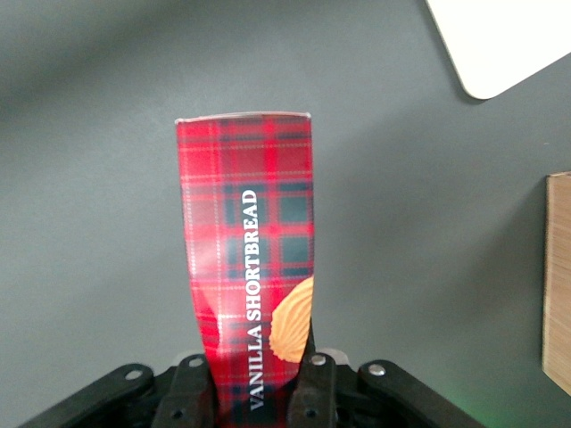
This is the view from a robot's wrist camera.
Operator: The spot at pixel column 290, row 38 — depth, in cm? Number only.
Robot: 46.0
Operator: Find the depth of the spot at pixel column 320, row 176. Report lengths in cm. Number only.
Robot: 50.9
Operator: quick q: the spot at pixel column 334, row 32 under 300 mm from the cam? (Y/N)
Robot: N
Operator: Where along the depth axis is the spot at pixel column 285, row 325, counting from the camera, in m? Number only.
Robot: 0.103
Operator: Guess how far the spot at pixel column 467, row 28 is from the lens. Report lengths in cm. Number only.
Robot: 46.5
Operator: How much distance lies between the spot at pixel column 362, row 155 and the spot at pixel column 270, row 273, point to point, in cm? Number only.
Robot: 43.3
